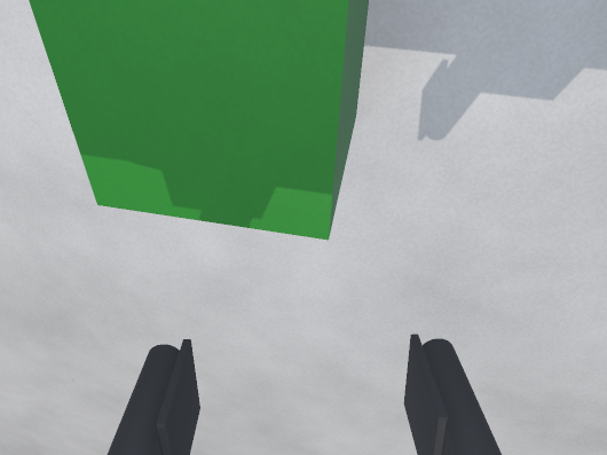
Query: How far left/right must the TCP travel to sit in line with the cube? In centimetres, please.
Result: Left 1.2 cm
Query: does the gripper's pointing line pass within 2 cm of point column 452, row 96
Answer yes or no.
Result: No
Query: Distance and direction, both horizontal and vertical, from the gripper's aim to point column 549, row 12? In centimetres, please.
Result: Right 4.6 cm; up 4.7 cm
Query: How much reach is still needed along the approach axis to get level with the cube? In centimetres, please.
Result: Roughly 1.2 cm
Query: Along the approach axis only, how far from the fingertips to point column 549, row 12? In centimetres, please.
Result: Roughly 4.2 cm
